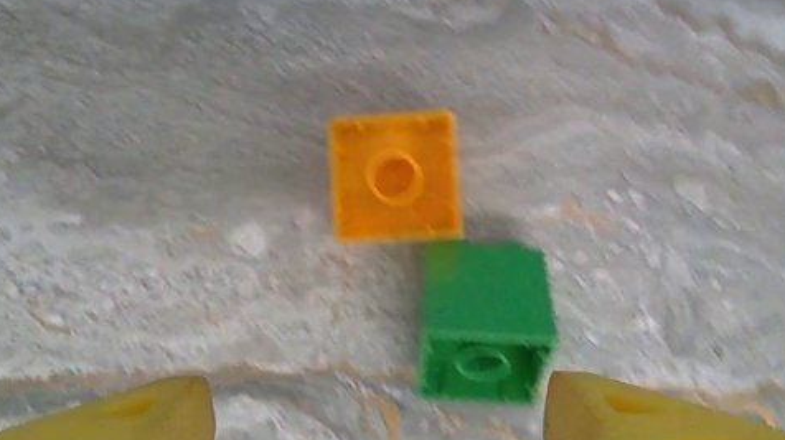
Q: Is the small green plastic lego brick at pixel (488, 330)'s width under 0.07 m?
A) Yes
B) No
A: A
